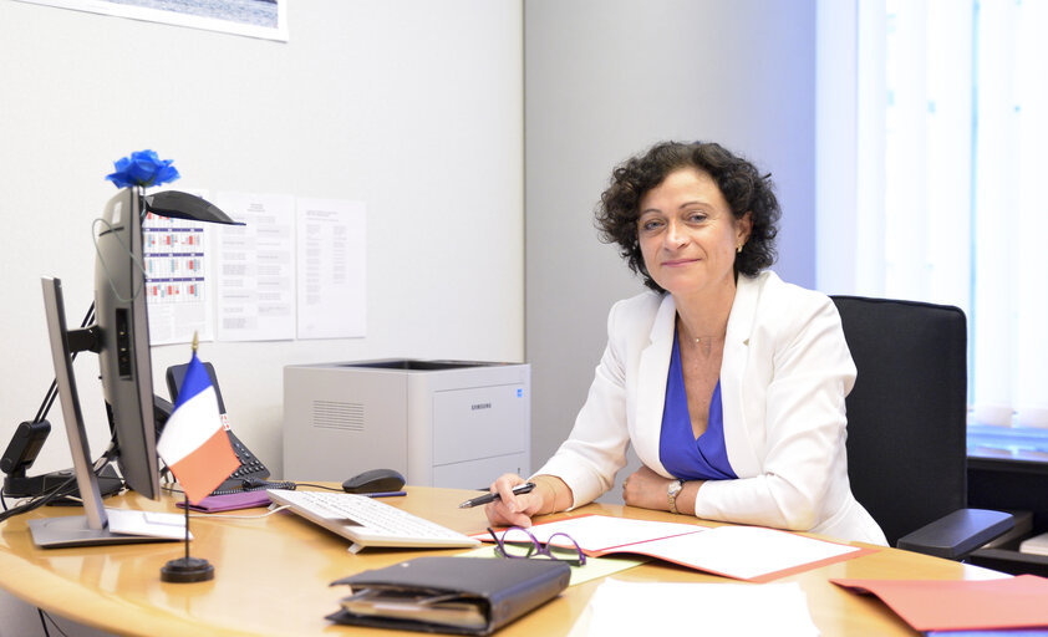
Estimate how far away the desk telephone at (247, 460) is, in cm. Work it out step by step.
Edge pixels: (186, 365), (238, 492)
Actual span across the line of sight ≈ 26.8 cm
Span in pixels = √((238 - 186)² + (492 - 365)²) = 137 px
Focal length ≈ 950 px
Depth = focal length · actual span / span in pixels = 950 · 26.8 / 137 = 185.8 cm
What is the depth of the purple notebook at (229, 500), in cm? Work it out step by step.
Edge pixels: (177, 507), (268, 498)
Actual span across the line of sight ≈ 15.7 cm
Span in pixels = √((268 - 177)² + (507 - 498)²) = 91 px
Depth = focal length · actual span / span in pixels = 950 · 15.7 / 91 = 163.9 cm
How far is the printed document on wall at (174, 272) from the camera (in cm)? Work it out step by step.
Edge pixels: (175, 218), (177, 345)
Actual span across the line of sight ≈ 30.9 cm
Span in pixels = √((177 - 175)² + (345 - 218)²) = 127 px
Depth = focal length · actual span / span in pixels = 950 · 30.9 / 127 = 231.1 cm
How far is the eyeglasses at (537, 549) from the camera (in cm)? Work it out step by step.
Edge pixels: (492, 541), (583, 551)
Actual span across the line of sight ≈ 12.2 cm
Span in pixels = √((583 - 492)² + (551 - 541)²) = 92 px
Depth = focal length · actual span / span in pixels = 950 · 12.2 / 92 = 126.0 cm
